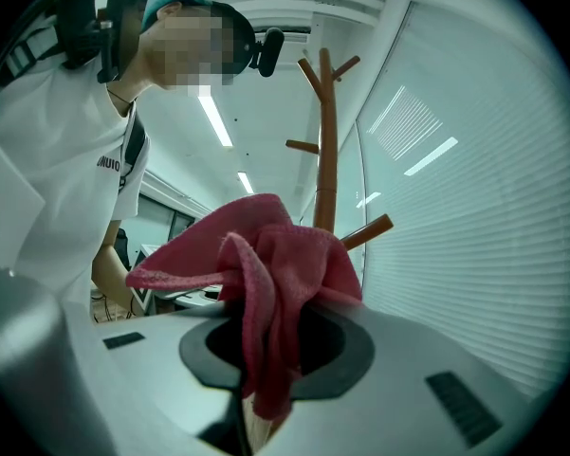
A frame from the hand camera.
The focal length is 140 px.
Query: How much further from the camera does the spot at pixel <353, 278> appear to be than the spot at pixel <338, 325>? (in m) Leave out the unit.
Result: 0.038
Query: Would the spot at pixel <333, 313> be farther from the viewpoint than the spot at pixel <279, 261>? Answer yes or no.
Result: no
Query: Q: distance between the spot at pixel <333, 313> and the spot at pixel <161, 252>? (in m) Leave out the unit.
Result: 0.111
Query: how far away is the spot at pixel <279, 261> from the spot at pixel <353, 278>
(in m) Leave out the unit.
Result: 0.055
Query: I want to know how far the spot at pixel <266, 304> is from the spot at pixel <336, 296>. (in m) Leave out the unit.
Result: 0.048
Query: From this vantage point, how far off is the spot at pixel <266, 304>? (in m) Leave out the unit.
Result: 0.076
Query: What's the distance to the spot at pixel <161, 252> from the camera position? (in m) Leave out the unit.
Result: 0.076
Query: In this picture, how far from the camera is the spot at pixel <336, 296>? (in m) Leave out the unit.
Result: 0.091
